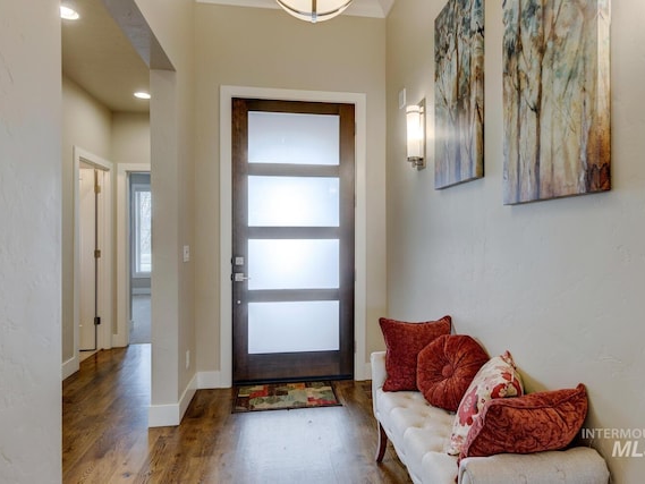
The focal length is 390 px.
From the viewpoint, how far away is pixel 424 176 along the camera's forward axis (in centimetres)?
266

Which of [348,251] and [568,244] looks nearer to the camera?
[568,244]

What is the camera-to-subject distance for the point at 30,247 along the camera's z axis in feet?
3.70

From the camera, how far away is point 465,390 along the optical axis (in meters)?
1.78

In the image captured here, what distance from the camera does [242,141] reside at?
342 centimetres

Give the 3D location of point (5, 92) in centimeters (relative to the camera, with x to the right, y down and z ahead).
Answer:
(-82, -39, 103)

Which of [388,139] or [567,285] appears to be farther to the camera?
[388,139]

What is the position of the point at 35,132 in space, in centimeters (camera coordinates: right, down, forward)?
(-84, -32, 115)

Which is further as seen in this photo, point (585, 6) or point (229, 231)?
point (229, 231)

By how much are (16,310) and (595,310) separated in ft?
5.58

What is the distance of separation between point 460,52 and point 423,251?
124cm

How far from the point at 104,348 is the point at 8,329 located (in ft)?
13.5

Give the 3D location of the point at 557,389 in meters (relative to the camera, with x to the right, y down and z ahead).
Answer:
(0.84, 0.53, 1.38)

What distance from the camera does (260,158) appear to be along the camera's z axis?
11.4ft

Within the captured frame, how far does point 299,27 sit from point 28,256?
122 inches

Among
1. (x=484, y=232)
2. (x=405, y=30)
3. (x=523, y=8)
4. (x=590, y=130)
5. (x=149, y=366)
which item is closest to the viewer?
(x=590, y=130)

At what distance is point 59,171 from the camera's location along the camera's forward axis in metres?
1.30

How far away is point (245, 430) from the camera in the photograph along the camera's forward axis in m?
2.61

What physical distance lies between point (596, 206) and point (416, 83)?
192 cm

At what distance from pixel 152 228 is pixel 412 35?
2.33 metres

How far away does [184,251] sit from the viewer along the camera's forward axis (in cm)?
289

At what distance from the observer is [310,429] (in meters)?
2.61

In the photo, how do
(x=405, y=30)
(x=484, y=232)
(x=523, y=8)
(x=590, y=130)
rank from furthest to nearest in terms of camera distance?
(x=405, y=30)
(x=484, y=232)
(x=523, y=8)
(x=590, y=130)
